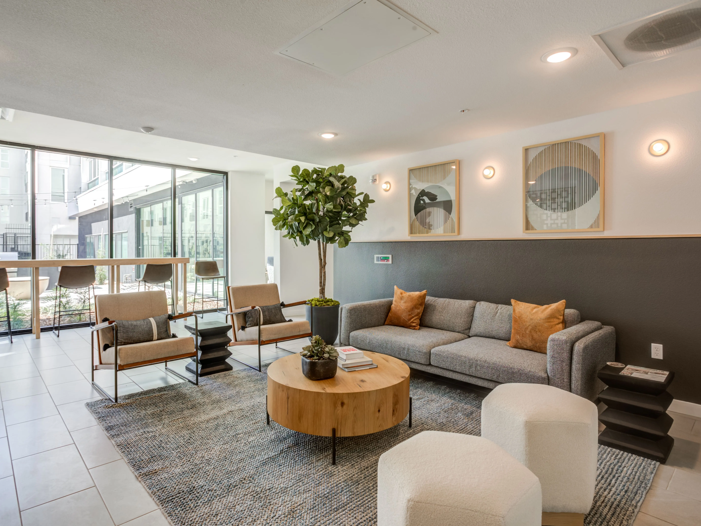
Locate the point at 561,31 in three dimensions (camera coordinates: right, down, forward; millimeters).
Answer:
(1162, -1272, 2209)

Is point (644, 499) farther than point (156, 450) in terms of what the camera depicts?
No

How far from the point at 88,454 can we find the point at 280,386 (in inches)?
48.2

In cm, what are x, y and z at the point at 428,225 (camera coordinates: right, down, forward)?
(94, -45, 480)

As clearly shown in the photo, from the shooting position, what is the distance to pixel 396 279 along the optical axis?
203 inches

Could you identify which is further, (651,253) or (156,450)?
(651,253)

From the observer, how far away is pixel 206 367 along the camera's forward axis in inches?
153

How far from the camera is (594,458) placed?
74.2 inches

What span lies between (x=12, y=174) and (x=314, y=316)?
189 inches

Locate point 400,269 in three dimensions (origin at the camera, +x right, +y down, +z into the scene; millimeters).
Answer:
(644, 80, 5103)

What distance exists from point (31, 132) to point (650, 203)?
22.6ft

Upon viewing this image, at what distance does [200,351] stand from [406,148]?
3.23 m

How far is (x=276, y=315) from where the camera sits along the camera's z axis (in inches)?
171

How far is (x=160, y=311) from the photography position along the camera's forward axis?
12.3 feet

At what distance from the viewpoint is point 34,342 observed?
5.06m

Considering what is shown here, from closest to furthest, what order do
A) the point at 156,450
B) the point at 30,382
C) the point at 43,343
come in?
1. the point at 156,450
2. the point at 30,382
3. the point at 43,343

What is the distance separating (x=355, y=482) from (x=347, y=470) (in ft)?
0.41

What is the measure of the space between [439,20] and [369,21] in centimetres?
37

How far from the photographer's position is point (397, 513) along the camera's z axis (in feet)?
4.50

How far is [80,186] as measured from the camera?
19.9 feet

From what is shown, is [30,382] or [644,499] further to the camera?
[30,382]

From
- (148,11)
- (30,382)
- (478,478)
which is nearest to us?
(478,478)

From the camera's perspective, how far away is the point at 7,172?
5.39 m
